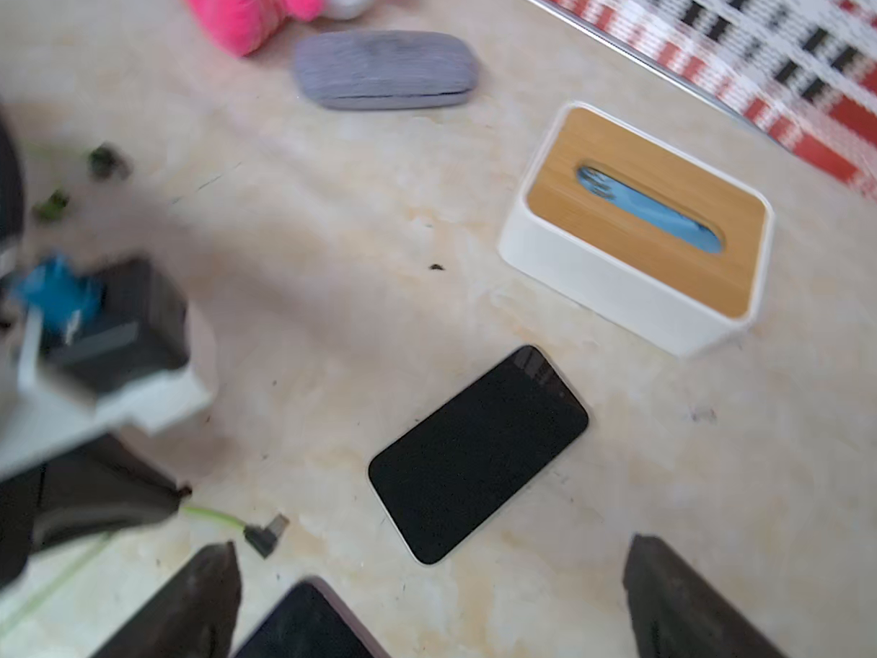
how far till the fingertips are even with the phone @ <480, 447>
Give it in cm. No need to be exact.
19 cm

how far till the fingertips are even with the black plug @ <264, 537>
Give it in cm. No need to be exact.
13 cm

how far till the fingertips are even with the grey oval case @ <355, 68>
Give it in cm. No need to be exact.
38 cm

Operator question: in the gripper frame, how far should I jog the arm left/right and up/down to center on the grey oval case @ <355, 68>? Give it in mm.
left: 61 mm, up: 75 mm

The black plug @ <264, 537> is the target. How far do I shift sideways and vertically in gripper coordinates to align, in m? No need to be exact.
left: 0.10 m, down: 0.15 m

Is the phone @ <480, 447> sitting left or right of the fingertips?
right

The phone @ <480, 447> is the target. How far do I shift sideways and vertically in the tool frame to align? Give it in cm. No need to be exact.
right: 3 cm, down: 13 cm

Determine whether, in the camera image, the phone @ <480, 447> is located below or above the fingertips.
above

